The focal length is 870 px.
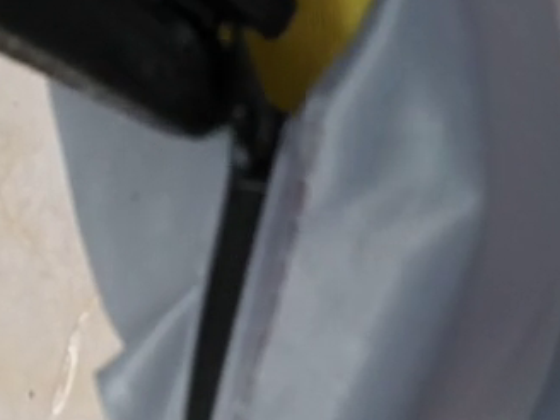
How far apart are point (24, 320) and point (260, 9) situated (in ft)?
0.583

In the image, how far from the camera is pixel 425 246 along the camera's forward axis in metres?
0.086

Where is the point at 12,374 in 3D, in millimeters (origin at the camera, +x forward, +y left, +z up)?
(248, 79, -49)

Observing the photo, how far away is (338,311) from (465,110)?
24 millimetres

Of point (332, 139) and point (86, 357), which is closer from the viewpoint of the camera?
point (332, 139)

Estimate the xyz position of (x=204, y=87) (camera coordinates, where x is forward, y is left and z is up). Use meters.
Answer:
(0.096, 0.008, 0.014)

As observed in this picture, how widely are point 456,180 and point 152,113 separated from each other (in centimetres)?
3.3

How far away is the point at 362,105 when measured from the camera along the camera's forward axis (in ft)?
0.291

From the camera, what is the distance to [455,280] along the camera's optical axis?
0.086 meters

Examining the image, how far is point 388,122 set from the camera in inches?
3.48

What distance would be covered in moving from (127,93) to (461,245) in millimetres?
38

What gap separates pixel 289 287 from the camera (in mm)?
89

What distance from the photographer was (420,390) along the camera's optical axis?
0.282 feet

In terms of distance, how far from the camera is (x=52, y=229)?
0.811 ft

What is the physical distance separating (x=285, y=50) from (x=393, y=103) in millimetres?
17

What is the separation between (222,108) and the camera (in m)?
0.098

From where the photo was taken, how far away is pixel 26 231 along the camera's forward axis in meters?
0.252

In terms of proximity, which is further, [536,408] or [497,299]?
[536,408]

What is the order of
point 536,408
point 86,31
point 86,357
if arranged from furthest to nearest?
point 86,357, point 536,408, point 86,31

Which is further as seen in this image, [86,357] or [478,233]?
[86,357]

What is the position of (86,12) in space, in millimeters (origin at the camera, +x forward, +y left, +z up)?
(83, 19, 19)

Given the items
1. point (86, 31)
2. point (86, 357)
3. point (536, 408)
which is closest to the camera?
point (86, 31)
